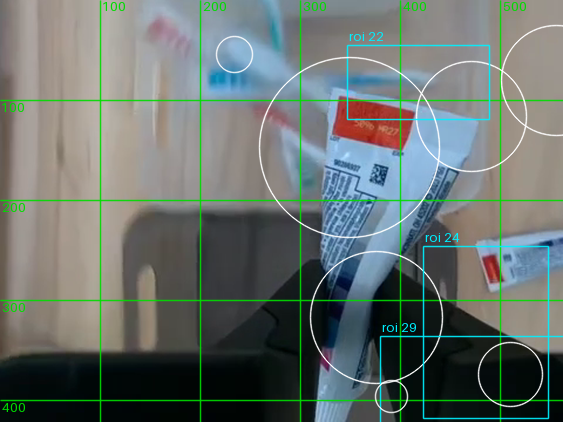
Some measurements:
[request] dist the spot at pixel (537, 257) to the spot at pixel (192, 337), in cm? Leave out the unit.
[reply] 26.7
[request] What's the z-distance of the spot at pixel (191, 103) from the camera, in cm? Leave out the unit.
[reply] 31.0
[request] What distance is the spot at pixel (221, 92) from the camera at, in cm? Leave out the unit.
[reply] 21.7
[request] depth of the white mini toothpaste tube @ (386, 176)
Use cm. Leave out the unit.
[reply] 8.7
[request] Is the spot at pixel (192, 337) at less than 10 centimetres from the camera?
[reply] No
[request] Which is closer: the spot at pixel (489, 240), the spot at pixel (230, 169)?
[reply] spot at pixel (489, 240)
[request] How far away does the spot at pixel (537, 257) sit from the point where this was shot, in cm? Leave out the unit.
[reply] 24.3
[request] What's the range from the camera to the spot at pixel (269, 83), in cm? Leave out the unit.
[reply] 21.3
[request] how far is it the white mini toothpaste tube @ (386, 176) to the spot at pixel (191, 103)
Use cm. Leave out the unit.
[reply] 25.5
